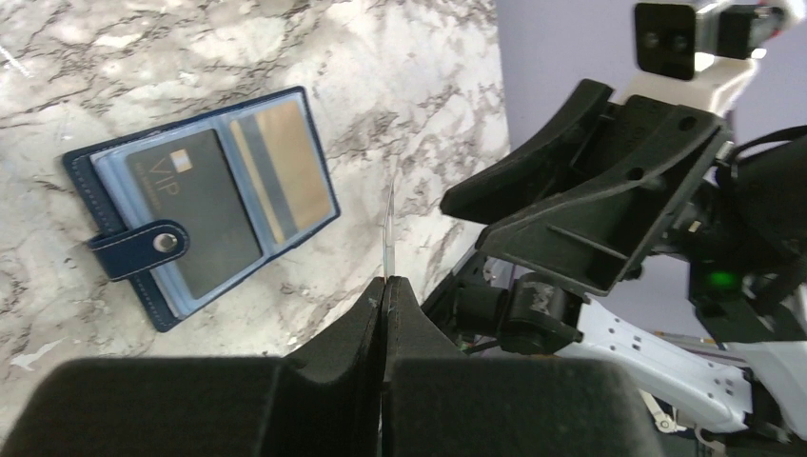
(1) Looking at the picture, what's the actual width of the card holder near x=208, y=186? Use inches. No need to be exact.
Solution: That'd be about 4 inches.
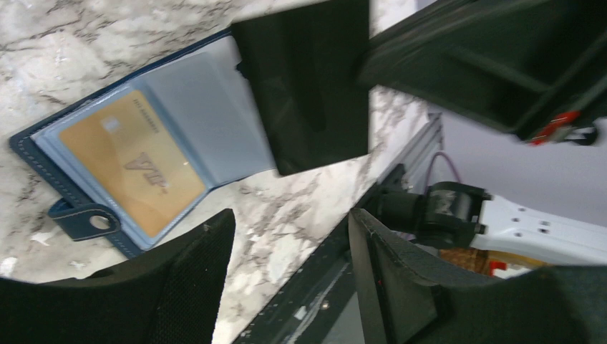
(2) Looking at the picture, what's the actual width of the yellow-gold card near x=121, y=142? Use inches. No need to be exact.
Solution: That'd be about 2 inches.
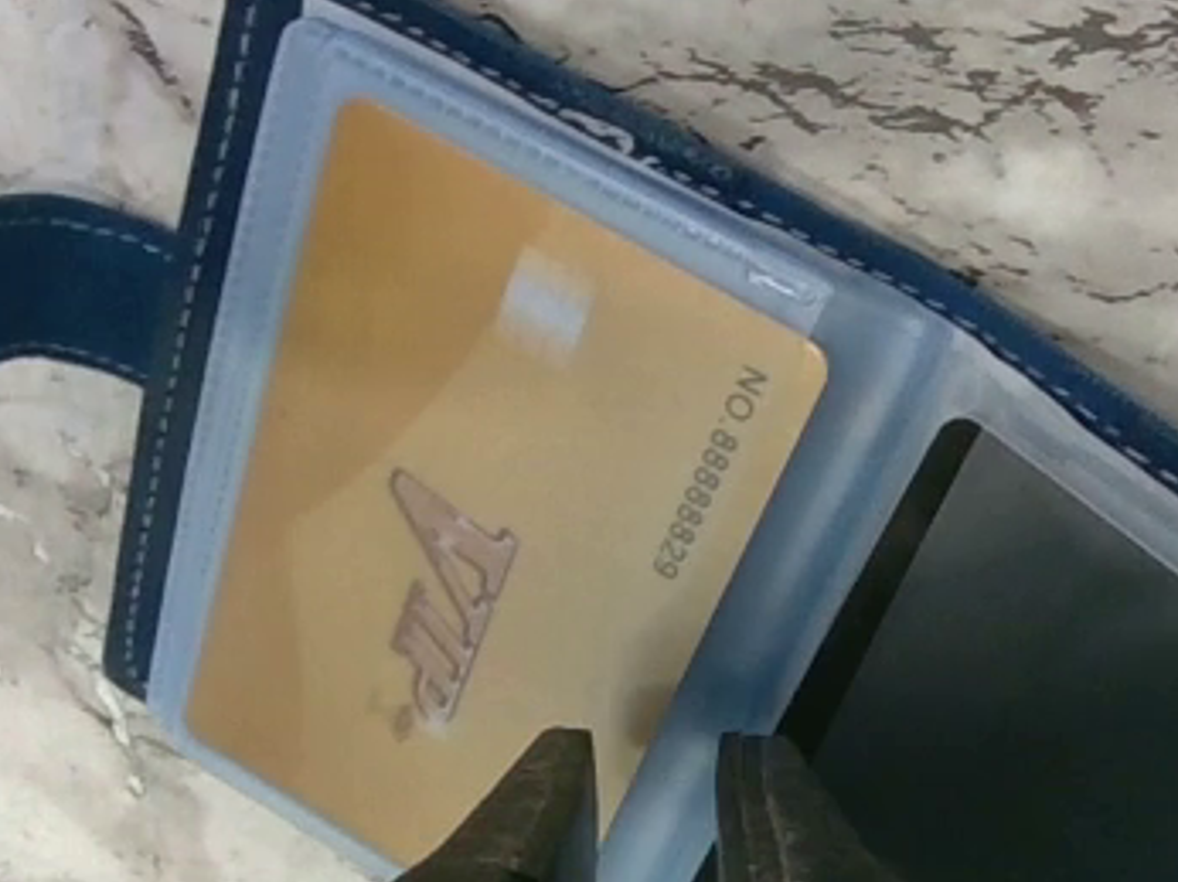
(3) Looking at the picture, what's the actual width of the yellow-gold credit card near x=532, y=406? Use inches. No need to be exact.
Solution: That'd be about 2 inches.
